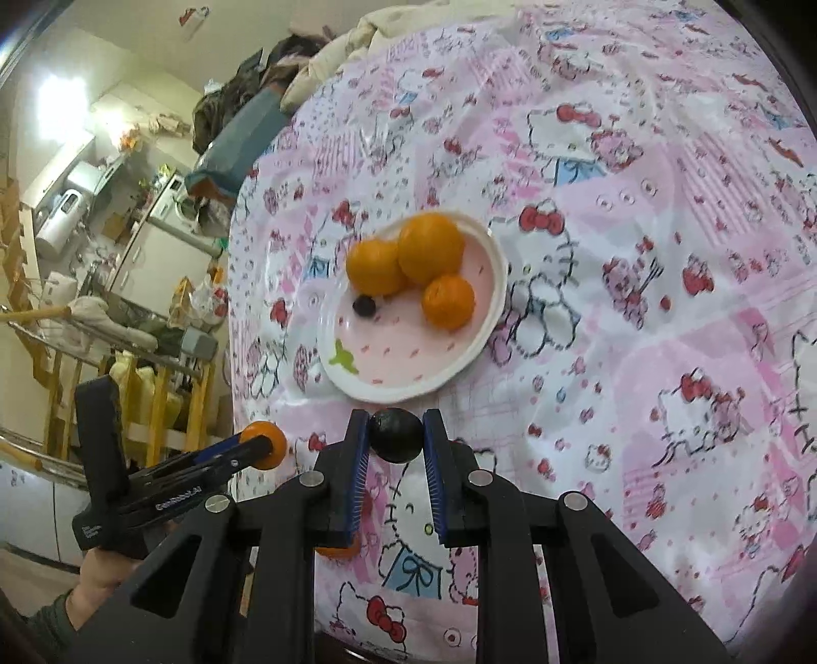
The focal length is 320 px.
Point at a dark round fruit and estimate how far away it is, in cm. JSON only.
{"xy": [395, 429], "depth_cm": 11.2}
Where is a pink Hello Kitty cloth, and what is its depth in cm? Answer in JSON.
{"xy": [633, 150], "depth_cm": 17.9}
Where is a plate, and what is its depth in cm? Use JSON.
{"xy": [387, 358], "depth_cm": 29.3}
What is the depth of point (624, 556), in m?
0.041
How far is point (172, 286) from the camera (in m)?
2.048
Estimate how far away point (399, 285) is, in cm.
29.9
